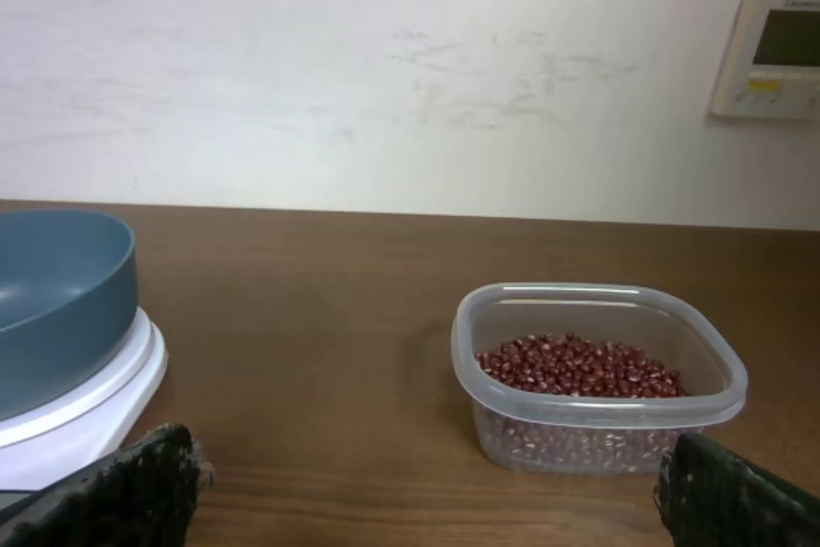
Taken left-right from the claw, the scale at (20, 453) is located 22.4 centimetres to the left.
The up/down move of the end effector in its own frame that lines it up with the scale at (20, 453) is 12.6 centimetres down.
